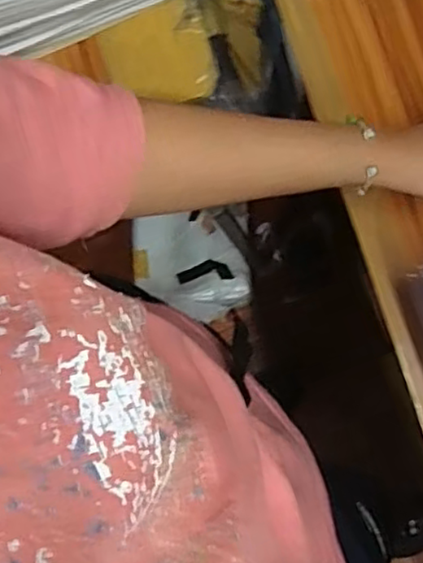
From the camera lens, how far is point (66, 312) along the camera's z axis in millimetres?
236

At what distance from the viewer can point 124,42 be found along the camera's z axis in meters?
0.583

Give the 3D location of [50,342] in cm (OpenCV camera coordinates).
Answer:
(-5.0, 1.9, 22.6)

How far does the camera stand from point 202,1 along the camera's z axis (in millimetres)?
563

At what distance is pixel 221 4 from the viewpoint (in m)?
0.579

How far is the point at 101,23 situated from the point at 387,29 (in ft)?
0.846

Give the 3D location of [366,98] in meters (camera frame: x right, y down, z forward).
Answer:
(0.151, -0.178, 0.581)

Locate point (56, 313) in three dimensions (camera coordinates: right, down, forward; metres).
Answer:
(-0.050, 0.009, 0.232)

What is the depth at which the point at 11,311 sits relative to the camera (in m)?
0.224

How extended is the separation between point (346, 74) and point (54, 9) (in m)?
0.258

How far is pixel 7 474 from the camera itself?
0.684 feet

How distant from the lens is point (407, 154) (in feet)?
1.328

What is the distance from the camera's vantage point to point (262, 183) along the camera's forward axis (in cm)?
39.5

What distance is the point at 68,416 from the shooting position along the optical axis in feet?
0.738
